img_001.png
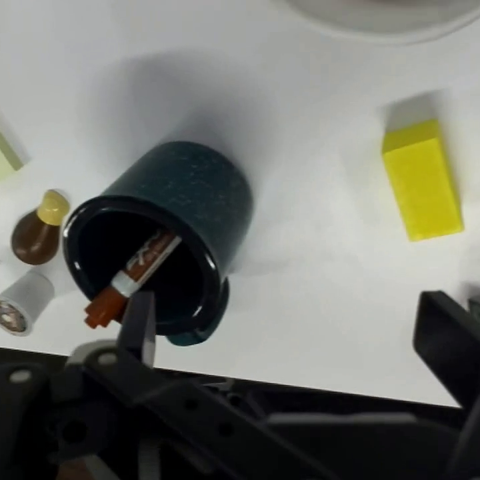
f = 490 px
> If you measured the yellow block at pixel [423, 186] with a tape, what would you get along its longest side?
6.4 cm.
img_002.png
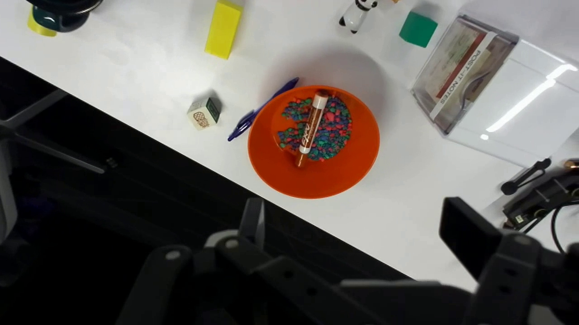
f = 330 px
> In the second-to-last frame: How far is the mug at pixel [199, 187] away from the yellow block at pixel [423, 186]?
12.4 cm.
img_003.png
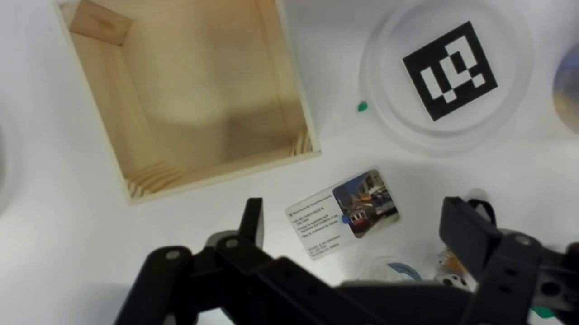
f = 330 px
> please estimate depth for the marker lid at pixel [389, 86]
25.5 cm.
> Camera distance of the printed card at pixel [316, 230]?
28.1 cm.
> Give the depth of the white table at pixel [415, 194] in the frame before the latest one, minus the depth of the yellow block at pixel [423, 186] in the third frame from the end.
31.0 cm.
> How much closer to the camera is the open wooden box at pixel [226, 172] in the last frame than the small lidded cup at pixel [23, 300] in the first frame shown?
23.3 cm.
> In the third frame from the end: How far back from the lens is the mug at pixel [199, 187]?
29.0 cm.
